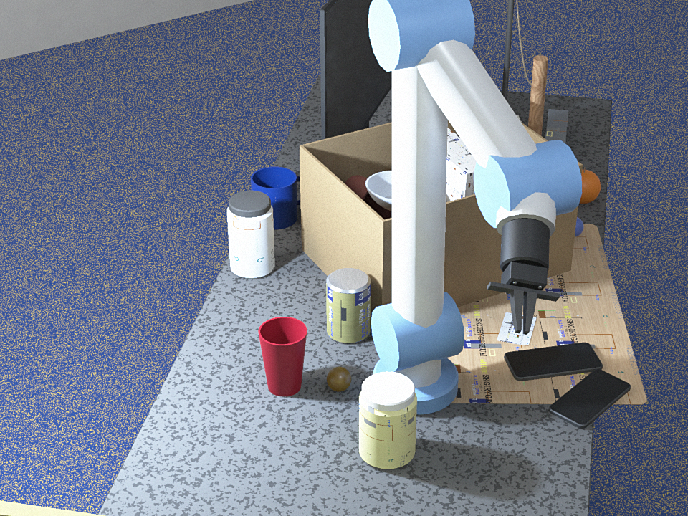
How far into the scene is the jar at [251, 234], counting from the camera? The jar at [251, 234] sits about 231 cm away.
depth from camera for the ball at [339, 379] 207 cm, roughly.
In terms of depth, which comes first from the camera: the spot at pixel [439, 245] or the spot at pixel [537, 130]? The spot at pixel [439, 245], I think.
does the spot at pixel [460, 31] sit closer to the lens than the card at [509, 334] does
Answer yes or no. yes
